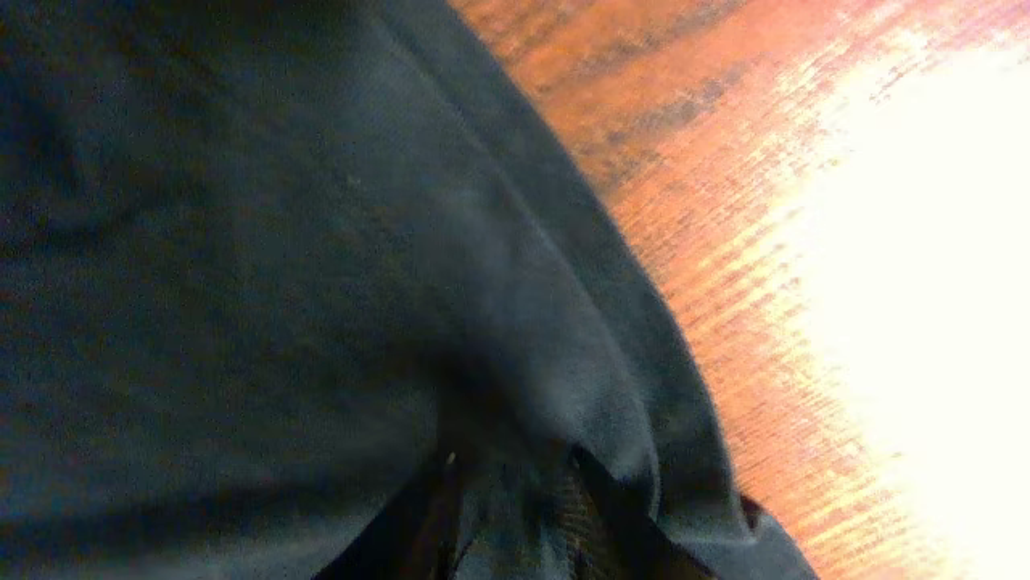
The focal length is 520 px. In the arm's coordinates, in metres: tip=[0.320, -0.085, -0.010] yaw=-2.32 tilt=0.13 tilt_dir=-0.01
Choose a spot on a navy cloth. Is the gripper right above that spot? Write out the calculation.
Navy cloth: pixel (316, 260)
Where the gripper would land: (510, 469)
Offset right in the image ≈ -0.035 m
Offset up in the image ≈ 0.039 m
Image right, in the arm's axes = (cos(yaw), sin(yaw)) = (cos(-2.32), sin(-2.32)) = (-0.681, -0.732)
Image up, in the arm's axes = (-sin(yaw), cos(yaw)) = (0.732, -0.681)
Move = offset right × image right + offset up × image up = -0.035 × (-0.681, -0.732) + 0.039 × (0.732, -0.681) = (0.052, -0.001) m
New position = tip + move = (0.320, -0.085) + (0.052, -0.001) = (0.372, -0.086) m
Distance to move = √(0.052² + (-0.001)²) = 0.052 m
Lined up (within 0.02 m)? 0.052 ≥ 0.02, so no
